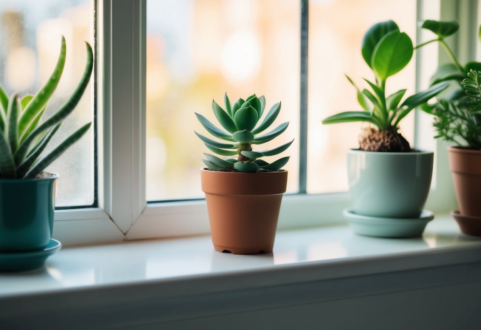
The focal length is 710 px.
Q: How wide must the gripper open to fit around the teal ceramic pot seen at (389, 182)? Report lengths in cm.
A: 10.3 centimetres.
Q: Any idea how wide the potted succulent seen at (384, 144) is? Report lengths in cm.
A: 14.3 centimetres.
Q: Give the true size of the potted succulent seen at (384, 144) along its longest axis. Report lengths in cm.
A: 27.3 centimetres.
